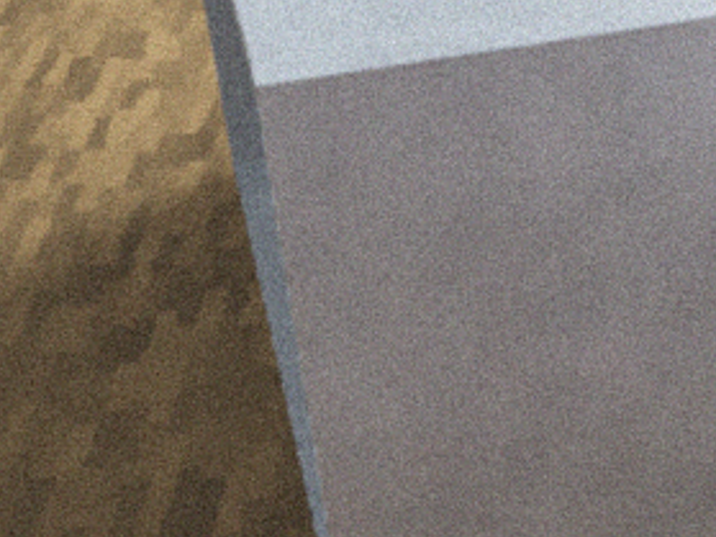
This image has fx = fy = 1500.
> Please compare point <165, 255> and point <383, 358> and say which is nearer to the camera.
Point <383, 358>
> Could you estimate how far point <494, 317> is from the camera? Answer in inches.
18.8 inches
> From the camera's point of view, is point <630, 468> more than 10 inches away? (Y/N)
Y
